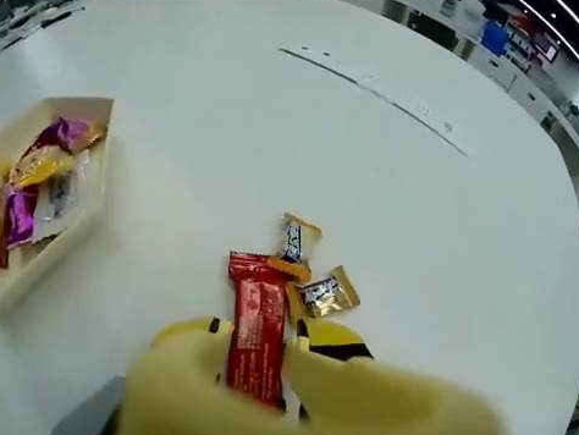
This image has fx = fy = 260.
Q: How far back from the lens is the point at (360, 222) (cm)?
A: 18.0
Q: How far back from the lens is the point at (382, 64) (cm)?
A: 34.9
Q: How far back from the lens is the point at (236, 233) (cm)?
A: 16.0
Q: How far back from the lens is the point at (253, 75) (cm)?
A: 26.2
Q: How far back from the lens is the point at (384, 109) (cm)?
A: 26.7
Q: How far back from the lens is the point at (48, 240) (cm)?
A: 10.9
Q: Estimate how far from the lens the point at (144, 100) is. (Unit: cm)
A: 21.5
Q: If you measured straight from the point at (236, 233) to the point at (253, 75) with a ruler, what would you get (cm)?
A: 20.1
